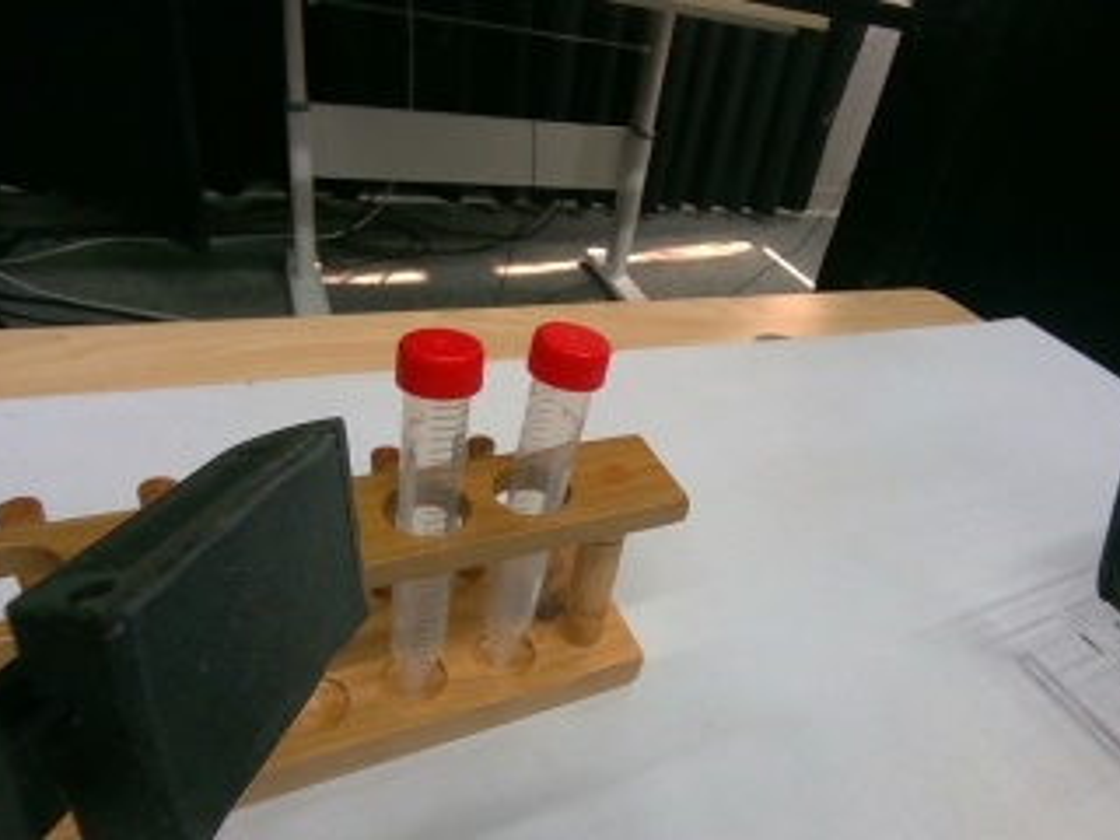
Input: Does the red cap located at column 439, row 355 measure over 30 millimeters across? Return a boolean.
Output: False
Input: Toward the red-capped test tube located at column 568, row 348, how far does the red cap located at column 439, row 355 need to go in each camera direction: left/right, up/down, forward/back?
Output: Right: 29 millimeters, up: 3 millimeters and forward: 14 millimeters.
